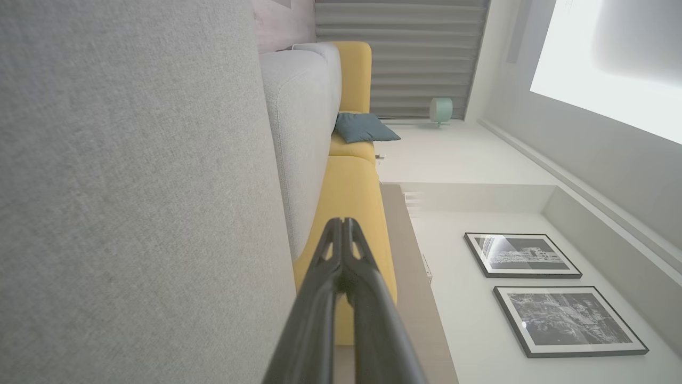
| the point at (x=174, y=318) range from camera (m) | 0.185 |
| range to the point at (x=353, y=211) (m) | 1.191 |
| the point at (x=542, y=142) depth beyond the point at (x=162, y=227) (m) | 2.339 |
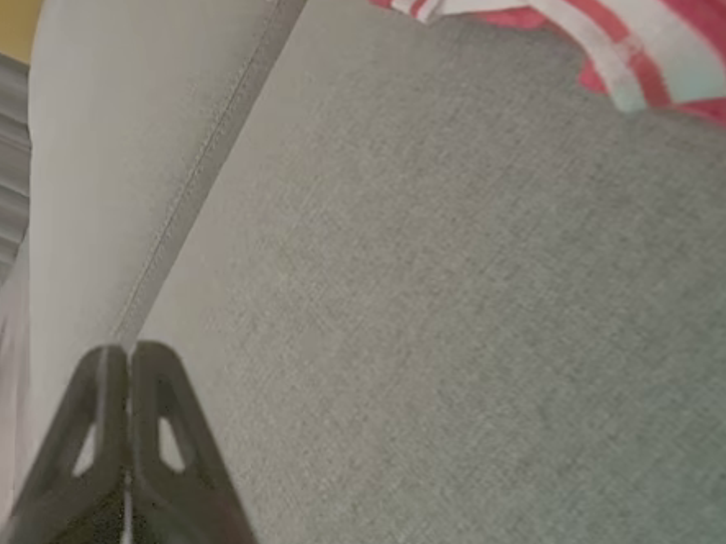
| the point at (x=544, y=515) range from camera (m) | 0.189 |
| range to the point at (x=235, y=212) (m) | 0.388 |
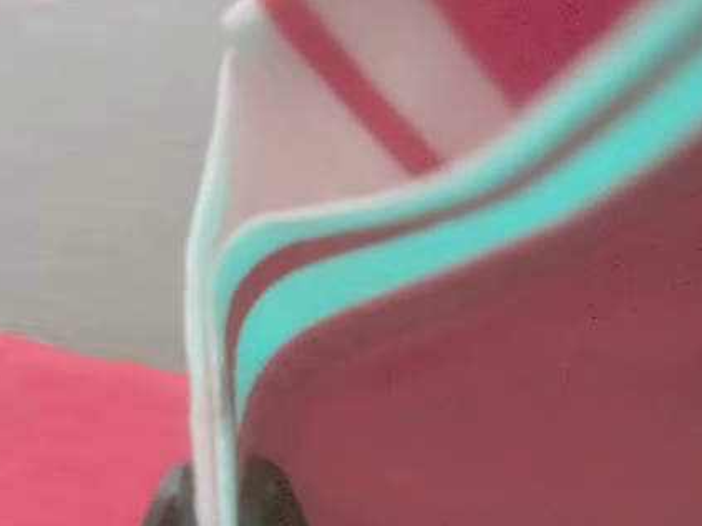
| the point at (x=180, y=48) range from camera (m) | 0.426 |
| range to the point at (x=90, y=525) (m) | 0.217 |
